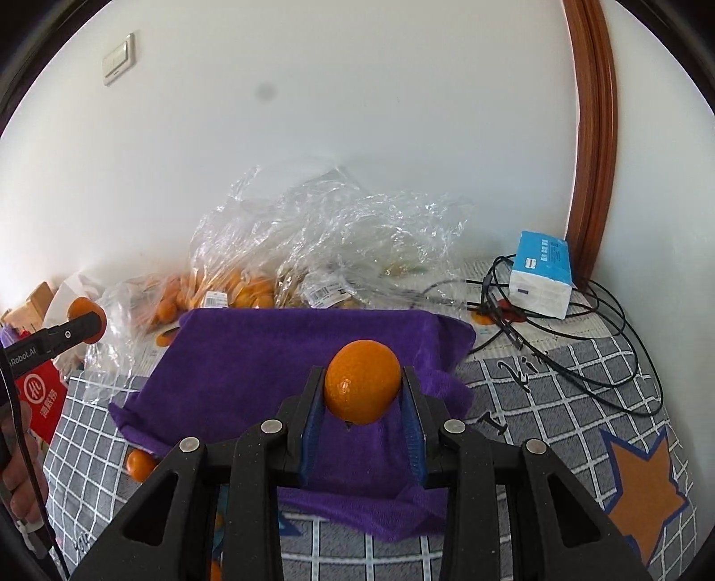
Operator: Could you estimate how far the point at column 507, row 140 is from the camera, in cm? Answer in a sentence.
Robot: Measured from the camera, the point at column 507, row 140 is 33.1 centimeters away.
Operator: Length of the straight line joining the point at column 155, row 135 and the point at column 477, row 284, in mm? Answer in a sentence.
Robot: As the crow flies, the point at column 155, row 135 to the point at column 477, row 284 is 594 millimeters.
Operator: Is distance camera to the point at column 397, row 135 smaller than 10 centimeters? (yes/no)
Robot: No
